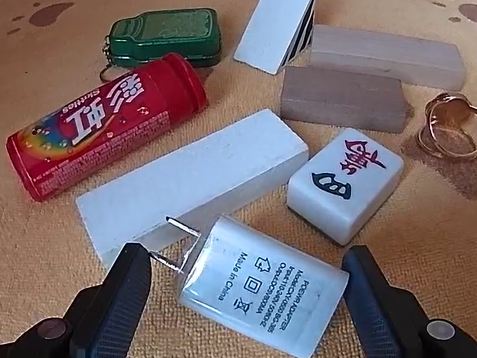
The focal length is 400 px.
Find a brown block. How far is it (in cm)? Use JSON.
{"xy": [319, 96], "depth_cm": 17.9}
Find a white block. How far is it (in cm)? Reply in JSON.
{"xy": [205, 180], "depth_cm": 14.6}
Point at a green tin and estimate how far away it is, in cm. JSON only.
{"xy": [191, 32], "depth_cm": 21.2}
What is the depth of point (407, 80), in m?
0.204
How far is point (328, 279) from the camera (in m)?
0.103
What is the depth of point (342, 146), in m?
0.149
